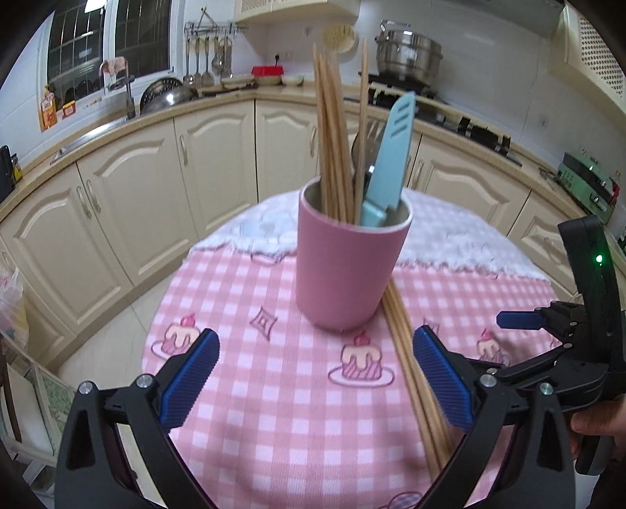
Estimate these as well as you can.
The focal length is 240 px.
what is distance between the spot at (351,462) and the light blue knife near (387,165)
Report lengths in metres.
0.23 m
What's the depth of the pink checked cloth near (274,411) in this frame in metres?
0.15 m
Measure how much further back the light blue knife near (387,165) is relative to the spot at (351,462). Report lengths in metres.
0.04 m
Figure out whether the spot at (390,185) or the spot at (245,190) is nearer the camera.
the spot at (390,185)
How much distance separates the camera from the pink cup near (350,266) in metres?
0.15 m
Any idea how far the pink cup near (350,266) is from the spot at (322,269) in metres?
0.02 m
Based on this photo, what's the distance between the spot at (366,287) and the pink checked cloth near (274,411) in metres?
0.12 m
